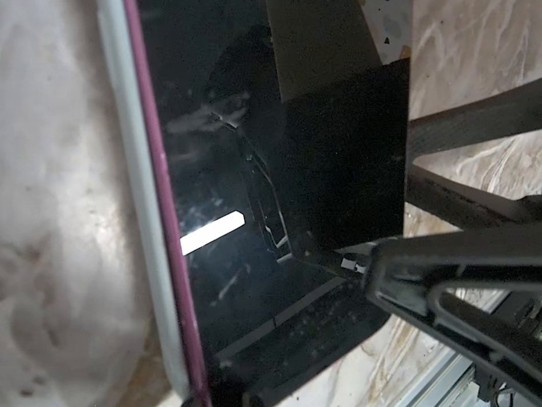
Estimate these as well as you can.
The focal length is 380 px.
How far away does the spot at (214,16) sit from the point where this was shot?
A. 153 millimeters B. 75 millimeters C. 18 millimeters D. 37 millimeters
B. 75 millimeters
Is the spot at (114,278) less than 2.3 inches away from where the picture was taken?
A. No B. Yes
A. No
